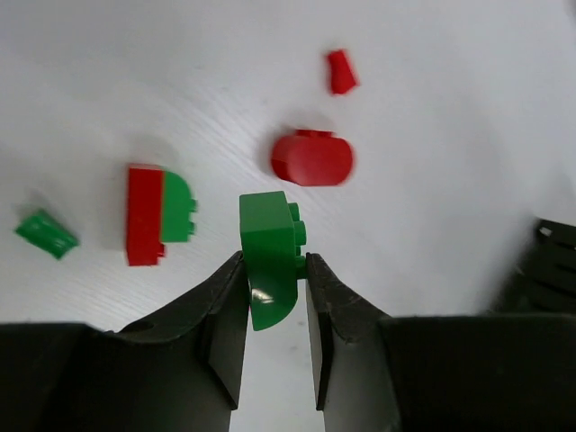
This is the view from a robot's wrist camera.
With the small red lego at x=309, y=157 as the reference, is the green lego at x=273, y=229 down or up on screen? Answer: Down.
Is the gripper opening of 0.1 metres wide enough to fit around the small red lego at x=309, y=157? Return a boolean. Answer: True
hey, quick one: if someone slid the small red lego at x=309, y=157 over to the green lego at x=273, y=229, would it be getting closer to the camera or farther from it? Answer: Closer.
